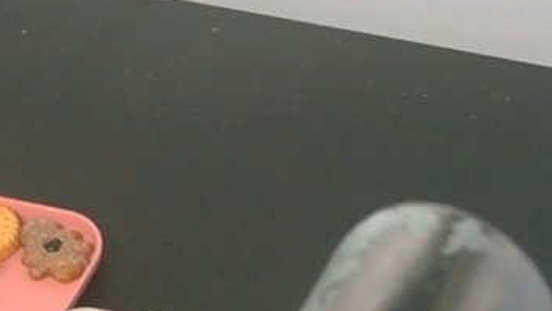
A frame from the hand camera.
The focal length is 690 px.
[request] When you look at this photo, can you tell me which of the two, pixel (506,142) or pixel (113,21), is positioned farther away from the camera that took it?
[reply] Pixel (113,21)
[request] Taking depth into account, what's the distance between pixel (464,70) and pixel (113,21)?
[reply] 32.9 cm
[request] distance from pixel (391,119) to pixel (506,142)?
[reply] 9.4 cm
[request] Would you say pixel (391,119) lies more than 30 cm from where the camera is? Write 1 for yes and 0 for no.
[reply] 1
